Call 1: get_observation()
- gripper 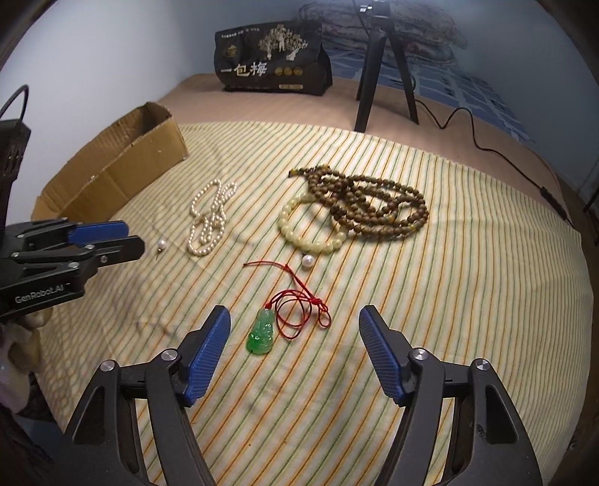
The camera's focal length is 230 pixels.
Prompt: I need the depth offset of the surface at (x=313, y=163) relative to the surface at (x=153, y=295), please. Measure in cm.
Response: 6.8 cm

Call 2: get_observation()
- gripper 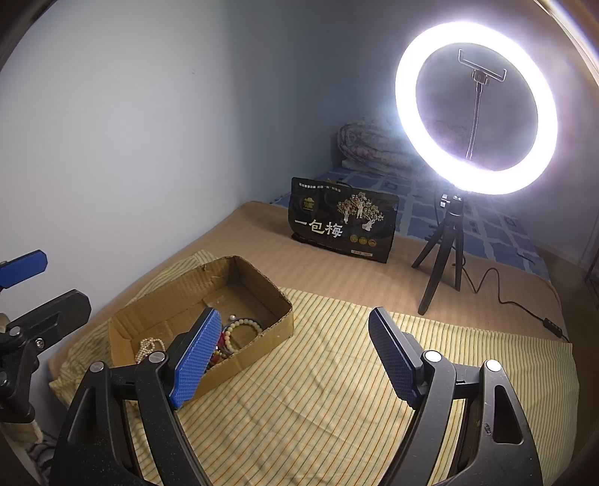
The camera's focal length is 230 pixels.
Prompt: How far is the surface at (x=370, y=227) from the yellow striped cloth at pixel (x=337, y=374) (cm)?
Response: 28.4 cm

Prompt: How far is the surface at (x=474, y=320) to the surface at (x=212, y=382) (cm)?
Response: 43.0 cm

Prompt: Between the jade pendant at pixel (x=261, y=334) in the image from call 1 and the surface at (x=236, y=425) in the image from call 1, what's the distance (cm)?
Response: 6.5 cm

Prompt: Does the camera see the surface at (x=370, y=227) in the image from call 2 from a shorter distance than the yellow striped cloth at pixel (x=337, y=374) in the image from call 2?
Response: no

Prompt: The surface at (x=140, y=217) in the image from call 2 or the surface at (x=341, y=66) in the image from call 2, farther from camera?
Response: the surface at (x=341, y=66) in the image from call 2

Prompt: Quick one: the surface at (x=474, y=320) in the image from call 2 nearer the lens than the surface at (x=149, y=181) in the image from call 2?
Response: yes

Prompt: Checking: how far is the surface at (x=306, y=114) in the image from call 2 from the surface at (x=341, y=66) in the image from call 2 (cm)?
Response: 47.8 cm

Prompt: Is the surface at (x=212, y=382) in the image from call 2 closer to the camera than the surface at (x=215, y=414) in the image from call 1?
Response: no

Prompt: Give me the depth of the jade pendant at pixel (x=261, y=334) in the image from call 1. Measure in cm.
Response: 13.7 cm

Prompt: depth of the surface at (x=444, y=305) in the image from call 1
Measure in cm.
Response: 13.6 cm

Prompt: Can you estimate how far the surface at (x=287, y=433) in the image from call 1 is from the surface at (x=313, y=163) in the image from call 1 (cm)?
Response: 23.3 cm

